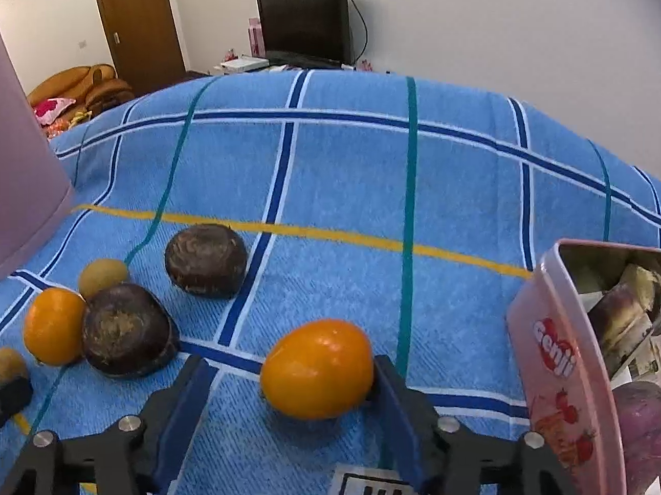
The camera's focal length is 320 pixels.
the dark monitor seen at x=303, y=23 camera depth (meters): 1.288
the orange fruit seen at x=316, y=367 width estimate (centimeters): 3.9
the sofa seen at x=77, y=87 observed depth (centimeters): 235.6
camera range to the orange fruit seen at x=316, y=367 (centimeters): 9.8
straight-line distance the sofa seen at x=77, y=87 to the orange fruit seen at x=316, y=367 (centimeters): 384.5
